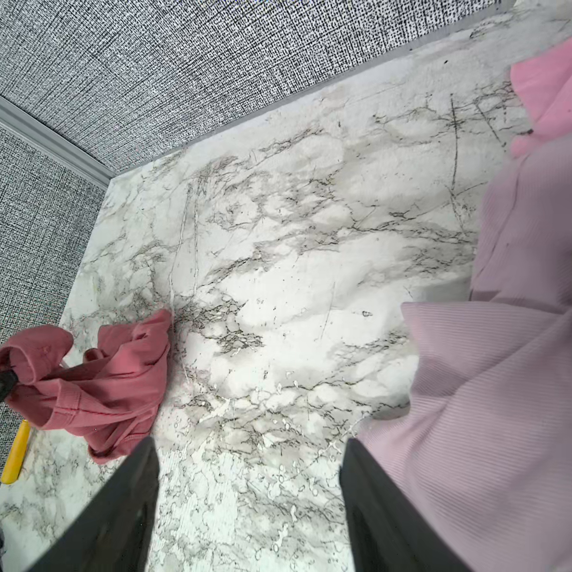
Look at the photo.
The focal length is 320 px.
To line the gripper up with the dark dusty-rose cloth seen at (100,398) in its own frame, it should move 17.0 centimeters to the left and 19.7 centimeters down.
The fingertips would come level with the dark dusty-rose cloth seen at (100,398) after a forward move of 20.9 centimeters.
